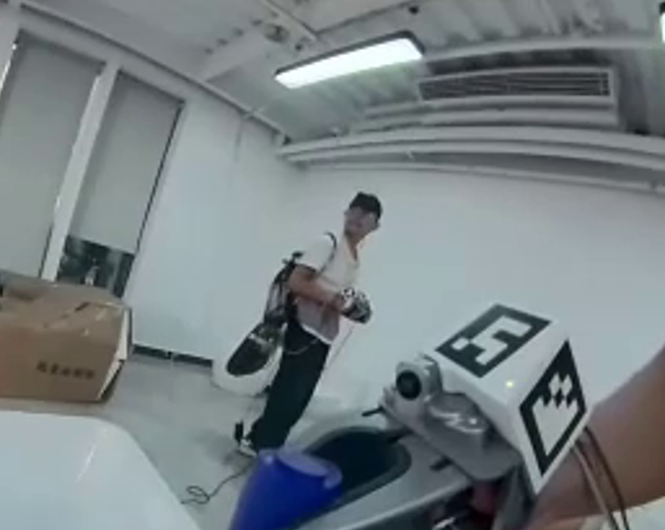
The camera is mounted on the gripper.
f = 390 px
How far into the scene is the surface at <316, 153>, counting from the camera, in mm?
approx. 4241 mm
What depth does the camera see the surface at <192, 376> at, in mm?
approx. 3545 mm
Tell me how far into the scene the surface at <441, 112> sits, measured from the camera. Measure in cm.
approx. 320.7 cm
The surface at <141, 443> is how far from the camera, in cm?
approx. 178.6 cm
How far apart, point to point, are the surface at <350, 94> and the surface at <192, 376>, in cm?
approx. 302.7 cm
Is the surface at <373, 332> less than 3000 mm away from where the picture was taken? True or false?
false
